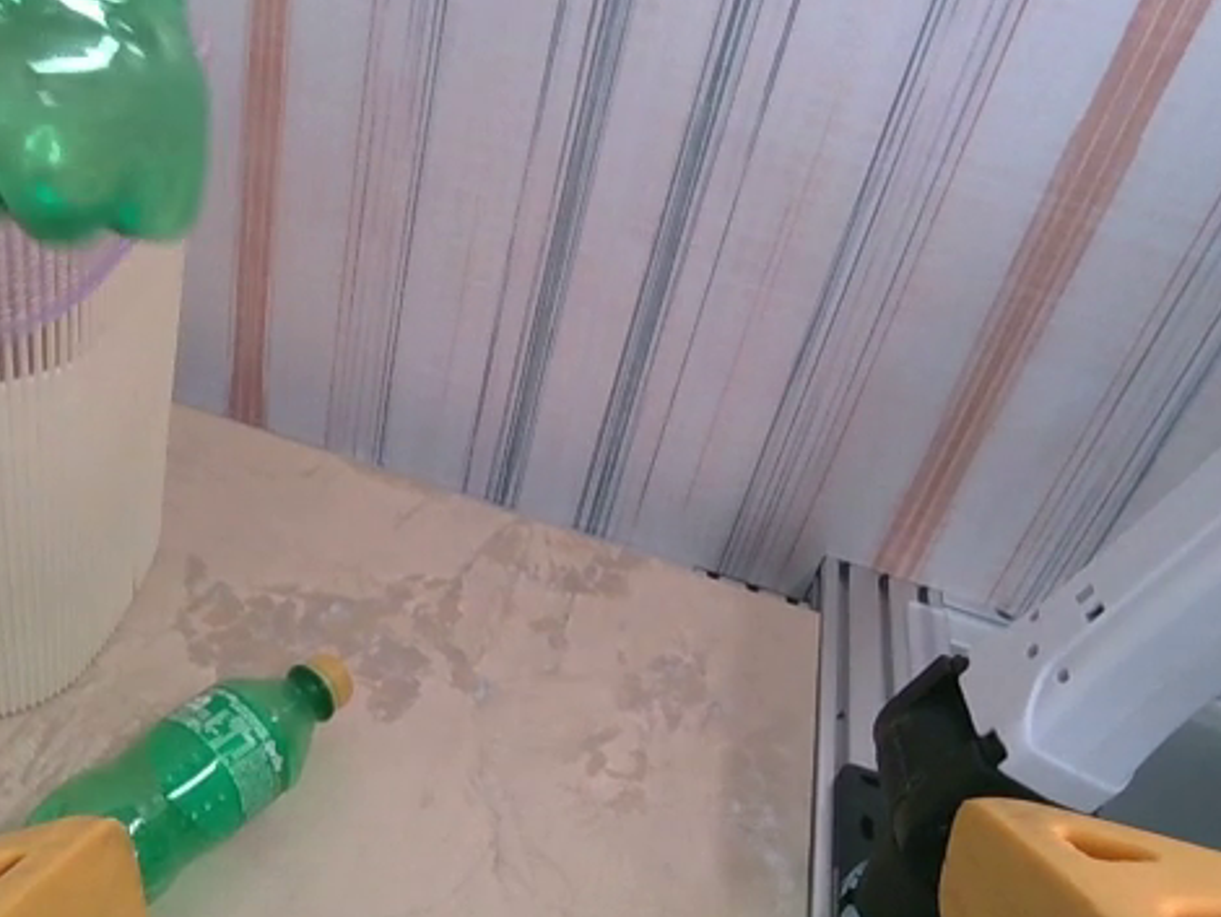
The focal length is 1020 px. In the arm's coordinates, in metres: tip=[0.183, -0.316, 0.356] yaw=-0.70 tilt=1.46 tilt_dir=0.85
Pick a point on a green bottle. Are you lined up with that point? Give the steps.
Green bottle: at (227, 749)
Where the gripper would land if lowered vertically: below the picture
Error right in the picture ~ -0.084 m
Error up in the picture ~ 0.248 m
Picture right, in the arm's axes = (cos(yaw), sin(yaw)) = (cos(-0.70), sin(-0.70)) = (0.765, -0.644)
Picture up, in the arm's axes = (-sin(yaw), cos(yaw)) = (0.644, 0.765)
Move = error right * picture right + error up * picture up = -0.084 * (0.765, -0.644) + 0.248 * (0.644, 0.765) = (0.095, 0.244) m
Goal = tip + move = (0.183, -0.316) + (0.095, 0.244) = (0.278, -0.072) m
Length of the move = sqrt(0.095**2 + 0.244**2) = 0.262 m
Lined up (within 0.02 m)? 0.262 >= 0.02, so no
